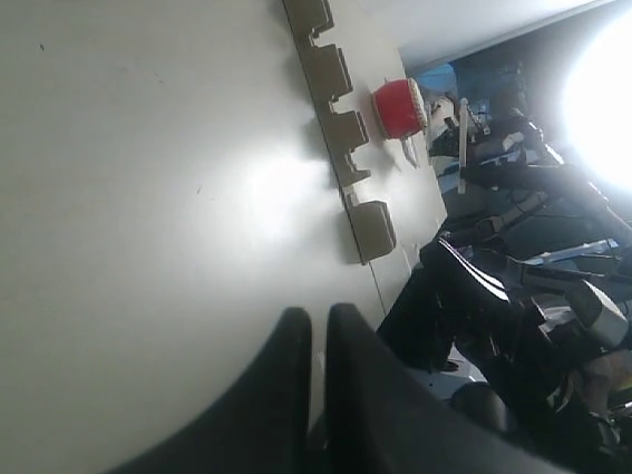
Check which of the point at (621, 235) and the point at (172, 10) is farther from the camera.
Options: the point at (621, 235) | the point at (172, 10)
the point at (621, 235)
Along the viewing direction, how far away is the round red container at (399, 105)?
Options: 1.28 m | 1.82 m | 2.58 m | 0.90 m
1.28 m
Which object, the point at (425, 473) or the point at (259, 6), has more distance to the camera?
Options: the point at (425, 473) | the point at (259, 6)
the point at (259, 6)
